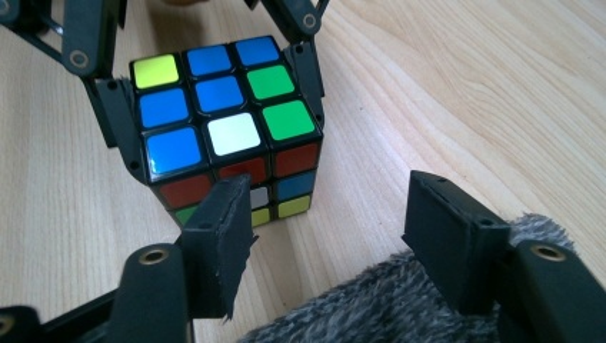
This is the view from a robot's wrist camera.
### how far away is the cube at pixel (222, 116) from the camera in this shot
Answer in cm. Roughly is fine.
9 centimetres

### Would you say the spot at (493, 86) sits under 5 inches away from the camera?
no

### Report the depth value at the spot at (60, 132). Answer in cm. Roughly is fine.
16 centimetres

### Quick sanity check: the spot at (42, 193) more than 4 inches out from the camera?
yes

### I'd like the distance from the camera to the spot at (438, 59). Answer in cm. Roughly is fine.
21 centimetres

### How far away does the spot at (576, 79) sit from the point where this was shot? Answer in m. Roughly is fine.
0.21 metres

